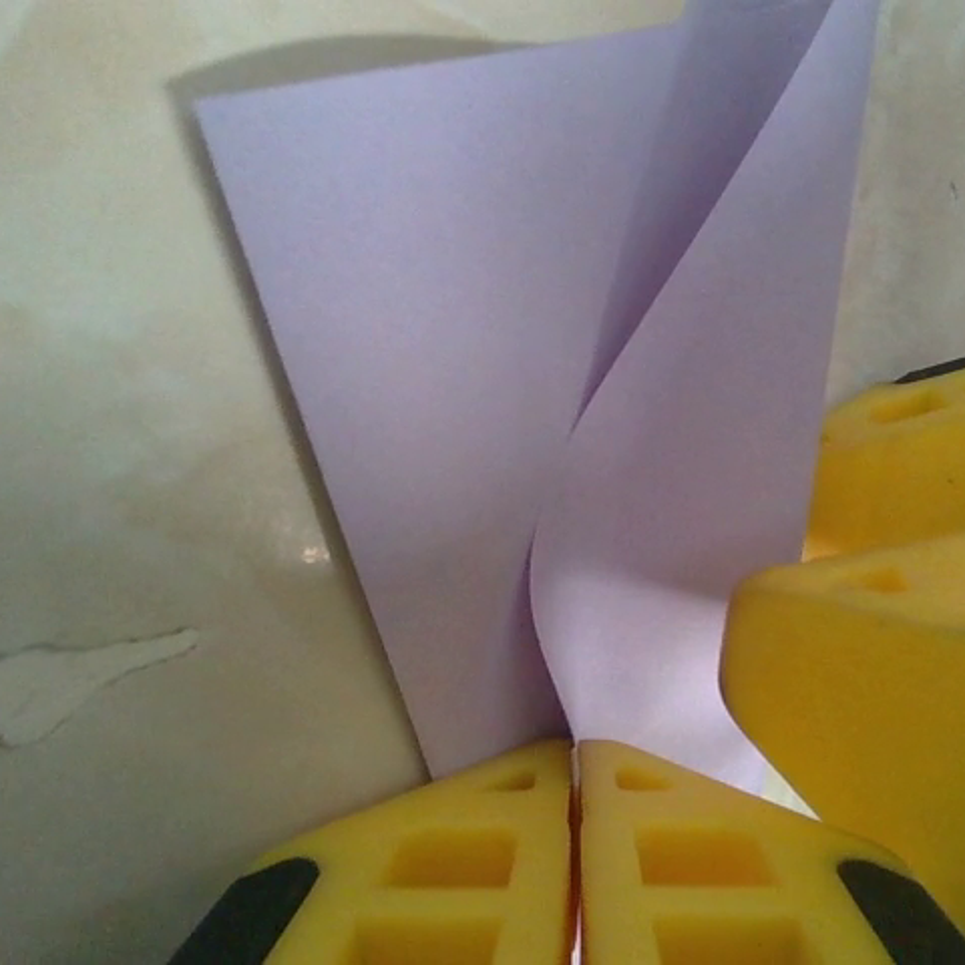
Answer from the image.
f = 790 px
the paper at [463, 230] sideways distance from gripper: Left by 0.4 inches.
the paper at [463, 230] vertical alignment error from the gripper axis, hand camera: Up by 2.4 inches.
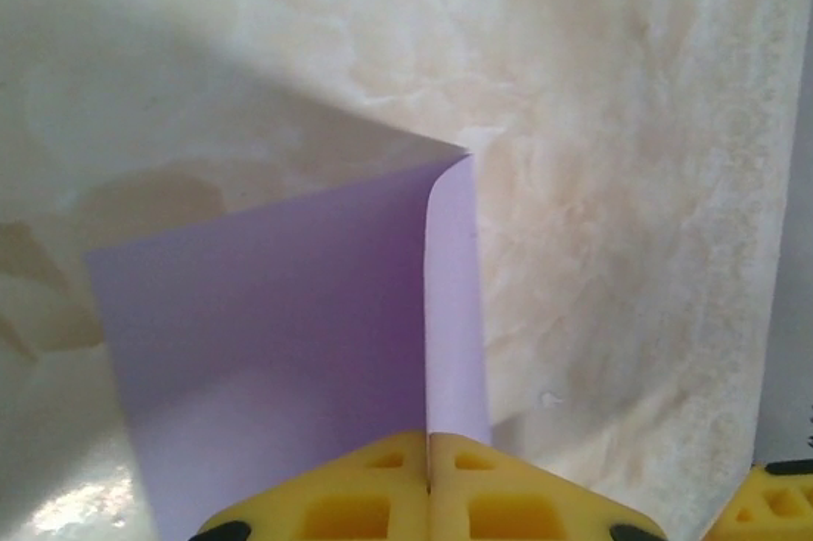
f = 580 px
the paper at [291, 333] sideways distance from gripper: Left by 1.1 inches.
